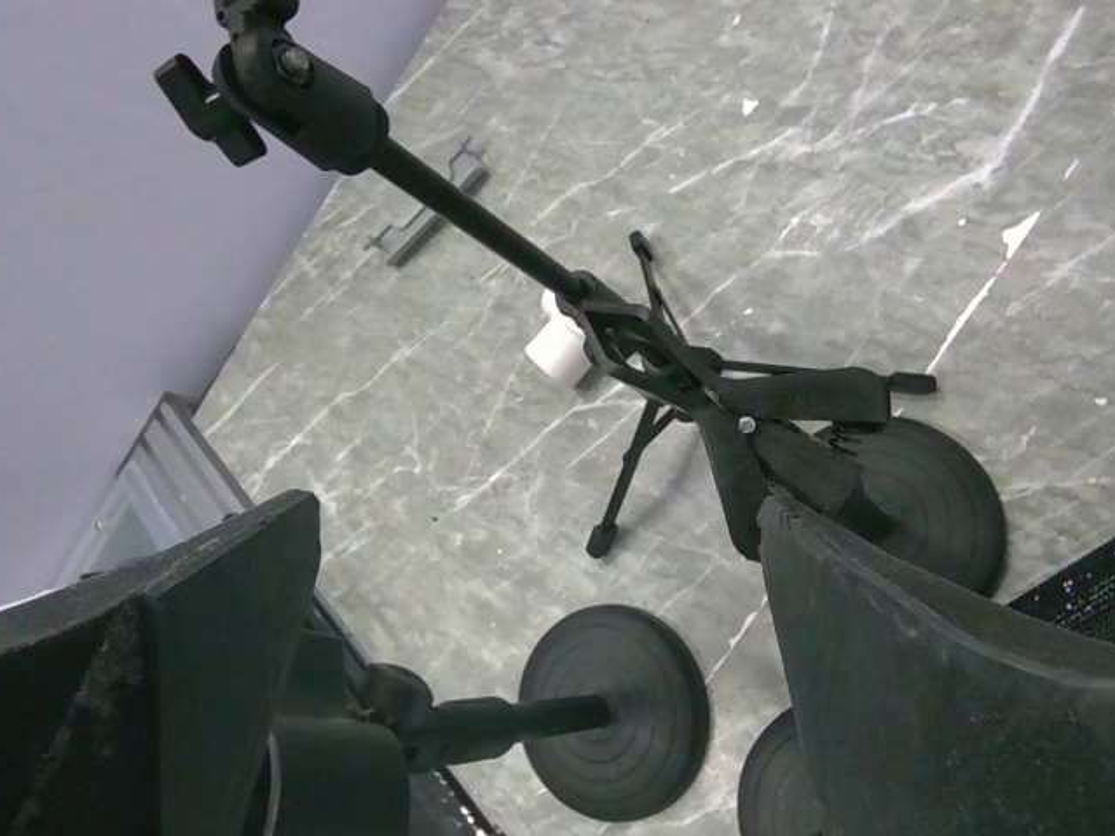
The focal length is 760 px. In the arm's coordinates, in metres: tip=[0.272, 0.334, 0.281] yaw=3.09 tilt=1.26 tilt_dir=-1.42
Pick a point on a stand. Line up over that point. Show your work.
Stand: at (276, 88)
Going straight down, the gripper lands at: (843, 609)
Gap right in the picture ≈ -0.051 m
Gap up in the picture ≈ 0.099 m
Picture right, in the arm's axes = (cos(yaw), sin(yaw)) = (cos(3.09), sin(3.09)) = (-0.999, 0.052)
Picture up, in the arm's axes = (-sin(yaw), cos(yaw)) = (-0.052, -0.999)
Move = gap right × picture right + gap up × picture up = -0.051 × (-0.999, 0.052) + 0.099 × (-0.052, -0.999) = (0.046, -0.102) m
Target = tip + move = (0.272, 0.334) + (0.046, -0.102) = (0.318, 0.232) m
Length of the move = √(0.046² + (-0.102)²) = 0.112 m
Lined up already (within 0.02 m)? 0.112 ≥ 0.02, so no
